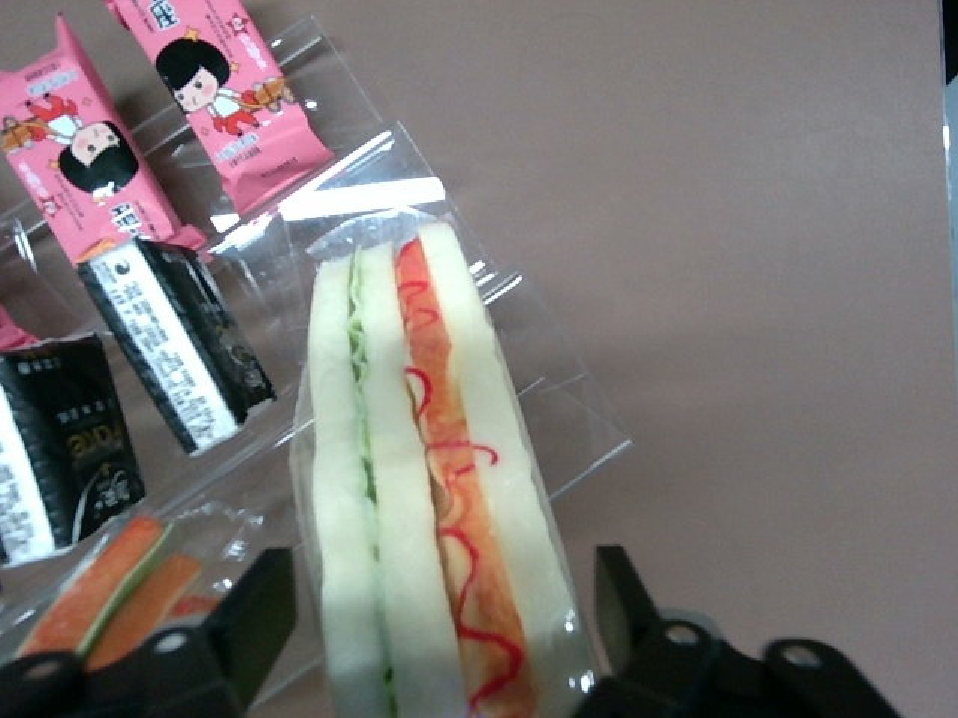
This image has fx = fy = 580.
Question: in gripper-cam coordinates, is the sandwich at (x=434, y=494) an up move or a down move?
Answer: In the camera picture, the vertical way to aim at the sandwich at (x=434, y=494) is up.

